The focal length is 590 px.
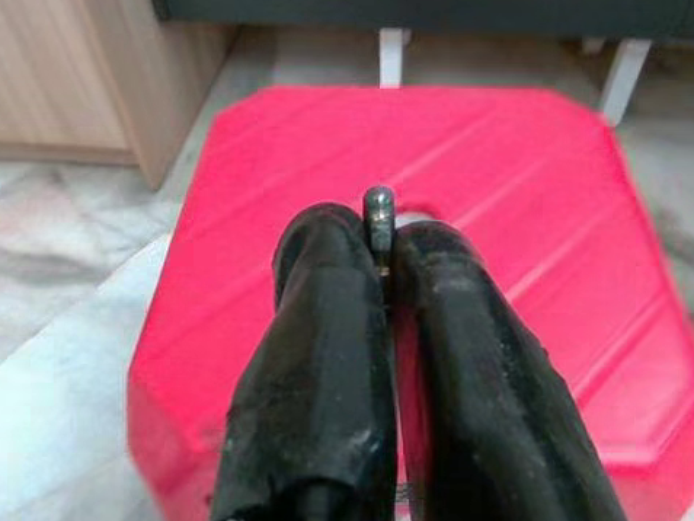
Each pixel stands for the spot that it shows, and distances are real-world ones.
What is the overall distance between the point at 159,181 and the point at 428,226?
3.144ft

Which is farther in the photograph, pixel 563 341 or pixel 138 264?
pixel 138 264

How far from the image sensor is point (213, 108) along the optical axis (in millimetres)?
1130

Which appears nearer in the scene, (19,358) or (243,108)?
(243,108)

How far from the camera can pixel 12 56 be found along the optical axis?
80.2 cm

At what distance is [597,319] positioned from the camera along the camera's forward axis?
26.3 centimetres

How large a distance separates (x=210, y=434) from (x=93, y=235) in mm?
773

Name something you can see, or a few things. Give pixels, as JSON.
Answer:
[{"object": "small metal ring", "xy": [380, 207]}]

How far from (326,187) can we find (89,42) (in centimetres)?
60.5

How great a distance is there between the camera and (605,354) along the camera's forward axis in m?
0.25

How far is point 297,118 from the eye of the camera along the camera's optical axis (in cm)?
37.4

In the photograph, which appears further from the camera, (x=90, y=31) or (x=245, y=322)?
(x=90, y=31)

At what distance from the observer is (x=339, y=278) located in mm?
68

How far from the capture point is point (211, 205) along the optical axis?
326mm

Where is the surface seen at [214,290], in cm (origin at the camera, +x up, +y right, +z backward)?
(-1.4, -6.6, -28.8)

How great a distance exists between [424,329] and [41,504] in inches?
29.20

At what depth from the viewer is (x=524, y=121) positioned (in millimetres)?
359

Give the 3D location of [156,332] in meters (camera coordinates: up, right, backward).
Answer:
(-0.034, -0.091, -0.276)
